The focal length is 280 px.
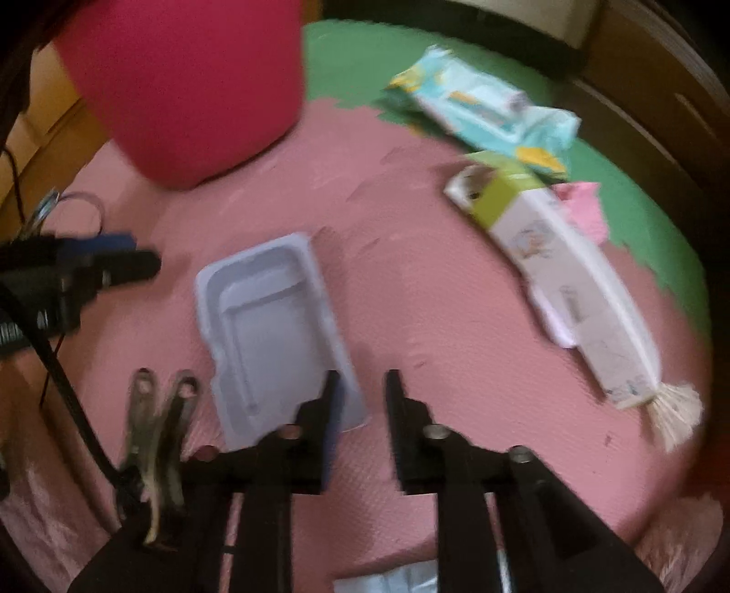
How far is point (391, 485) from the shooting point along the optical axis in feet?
0.45

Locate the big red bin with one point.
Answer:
(191, 82)

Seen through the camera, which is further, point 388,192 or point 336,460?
point 388,192

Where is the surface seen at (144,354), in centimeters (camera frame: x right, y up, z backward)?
(-16.6, -3.7, -16.0)

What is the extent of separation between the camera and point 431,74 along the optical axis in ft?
0.73

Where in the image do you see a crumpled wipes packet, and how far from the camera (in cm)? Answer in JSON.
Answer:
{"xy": [493, 114], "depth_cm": 23.0}

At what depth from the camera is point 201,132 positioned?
0.15 metres

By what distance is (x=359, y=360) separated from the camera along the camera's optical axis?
0.16m

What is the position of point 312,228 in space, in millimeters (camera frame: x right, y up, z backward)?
(-39, 56, -197)

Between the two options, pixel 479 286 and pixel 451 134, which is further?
pixel 451 134

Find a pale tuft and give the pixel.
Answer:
[675,410]

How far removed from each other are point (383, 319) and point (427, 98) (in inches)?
8.66

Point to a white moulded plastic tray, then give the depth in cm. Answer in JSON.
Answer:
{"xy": [269, 329], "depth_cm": 16.8}

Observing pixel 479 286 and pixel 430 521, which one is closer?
pixel 430 521

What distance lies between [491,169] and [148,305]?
27.4 centimetres

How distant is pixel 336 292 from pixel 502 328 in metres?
0.11

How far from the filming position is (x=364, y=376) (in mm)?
159

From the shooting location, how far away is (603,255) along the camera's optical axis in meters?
0.20

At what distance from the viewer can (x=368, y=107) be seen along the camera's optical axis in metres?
0.26

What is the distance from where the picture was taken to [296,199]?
0.21 metres

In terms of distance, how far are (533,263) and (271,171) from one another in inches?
8.81
